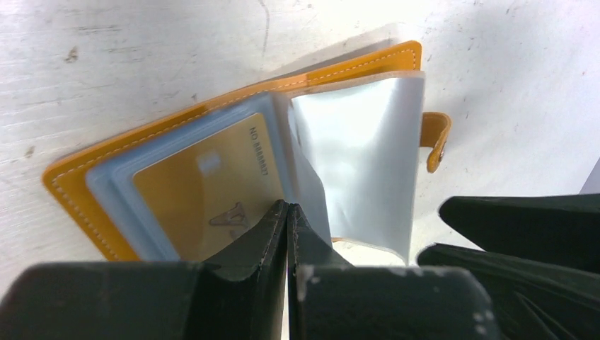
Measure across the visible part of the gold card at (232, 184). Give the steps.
Actual size: about 5.4 cm
Edge pixels: (158, 222), (275, 163)
Apparent size = sqrt((275 - 158)^2 + (222 - 163)^2) = 131 px
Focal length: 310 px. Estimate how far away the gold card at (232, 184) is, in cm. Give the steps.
Distance = focal length * actual size / apparent size = 310 * 5.4 / 131 = 12.8 cm
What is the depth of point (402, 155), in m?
0.136
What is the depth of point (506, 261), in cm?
11.5
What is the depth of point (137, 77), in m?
0.103
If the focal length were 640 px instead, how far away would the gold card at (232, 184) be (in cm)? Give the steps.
Distance = focal length * actual size / apparent size = 640 * 5.4 / 131 = 26.4 cm
